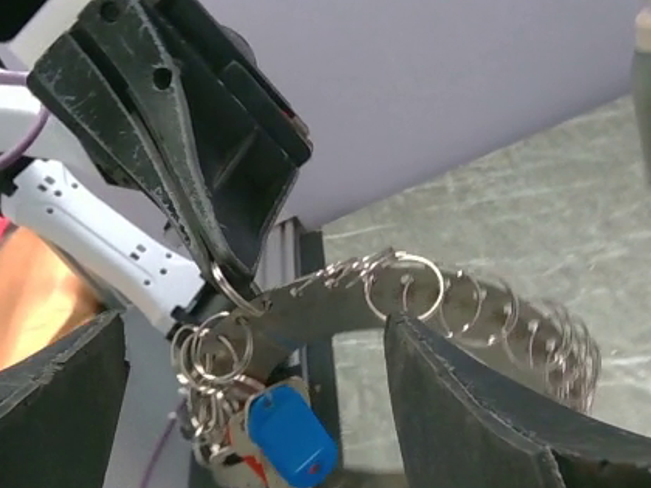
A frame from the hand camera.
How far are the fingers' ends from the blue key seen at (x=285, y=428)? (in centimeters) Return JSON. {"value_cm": 4.6}
